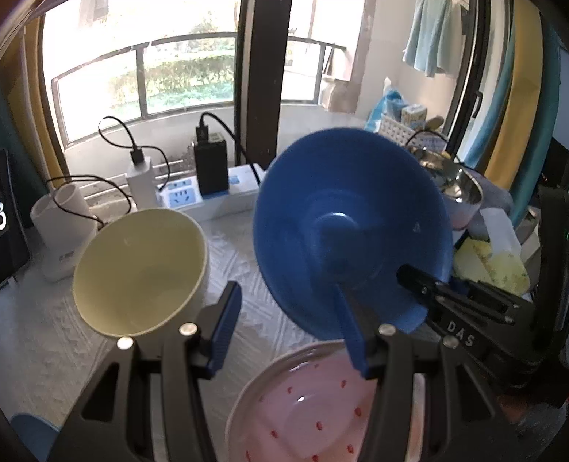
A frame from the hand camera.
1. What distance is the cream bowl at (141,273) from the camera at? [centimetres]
18.2 cm
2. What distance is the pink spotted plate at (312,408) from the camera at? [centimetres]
12.2 cm
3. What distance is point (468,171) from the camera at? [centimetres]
30.2 cm
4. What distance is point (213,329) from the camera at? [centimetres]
7.6 cm
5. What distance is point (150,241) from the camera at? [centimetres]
17.7 cm
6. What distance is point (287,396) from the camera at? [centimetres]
12.4 cm
